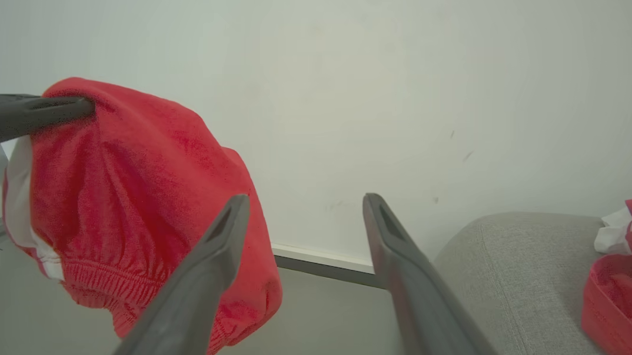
I'd like the distance from the camera to pixel (440, 6). Give it in inches.
15.9 inches.
Would pixel (310, 146) be farther from the viewpoint than the hanging clothing located at (134, 197)?
Yes.
Which is closer to where the photo was taken from, pixel (495, 90) or pixel (265, 174)?
Pixel (495, 90).
Give the depth of pixel (239, 94) relative to the camera. Give it in inches.
21.1 inches.
How much distance lies between pixel (265, 174) and the hanging clothing located at (134, 197), point to point, in inches?
16.2 inches.
Depth reading at pixel (348, 93), in inches?
19.1 inches.
what is distance of pixel (20, 302) to the camera
Give it in inches.
23.5 inches.
